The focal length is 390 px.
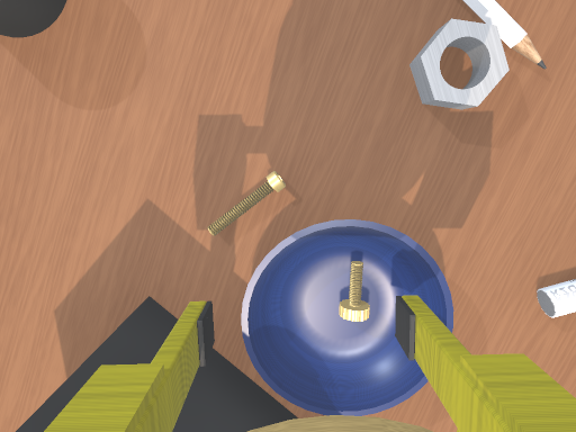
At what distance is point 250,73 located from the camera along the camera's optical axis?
0.592 feet

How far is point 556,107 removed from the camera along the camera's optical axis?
0.179 m

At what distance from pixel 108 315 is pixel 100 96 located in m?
0.111

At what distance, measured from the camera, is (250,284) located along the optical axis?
0.173m

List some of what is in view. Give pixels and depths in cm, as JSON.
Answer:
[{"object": "nut", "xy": [479, 54], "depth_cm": 16.7}, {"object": "bolt", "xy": [354, 304], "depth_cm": 18.5}, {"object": "bowl", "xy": [313, 329], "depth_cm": 19.8}]

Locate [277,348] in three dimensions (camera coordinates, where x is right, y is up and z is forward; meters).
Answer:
(-0.005, -0.065, 0.191)

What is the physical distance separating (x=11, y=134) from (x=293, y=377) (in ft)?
0.591

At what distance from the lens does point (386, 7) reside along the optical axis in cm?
17.4

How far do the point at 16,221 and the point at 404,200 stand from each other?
0.194 meters

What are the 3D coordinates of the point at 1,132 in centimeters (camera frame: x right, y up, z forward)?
(-13.8, 4.1, 18.9)

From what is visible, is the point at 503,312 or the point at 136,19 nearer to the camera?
the point at 136,19

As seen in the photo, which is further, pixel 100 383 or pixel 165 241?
pixel 165 241

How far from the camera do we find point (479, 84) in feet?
0.533

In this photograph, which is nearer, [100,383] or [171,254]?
[100,383]

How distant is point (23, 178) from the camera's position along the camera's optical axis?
192 mm

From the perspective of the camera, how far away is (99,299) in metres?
0.203

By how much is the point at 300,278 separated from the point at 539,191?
0.122 m

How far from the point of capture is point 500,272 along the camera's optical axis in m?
0.194
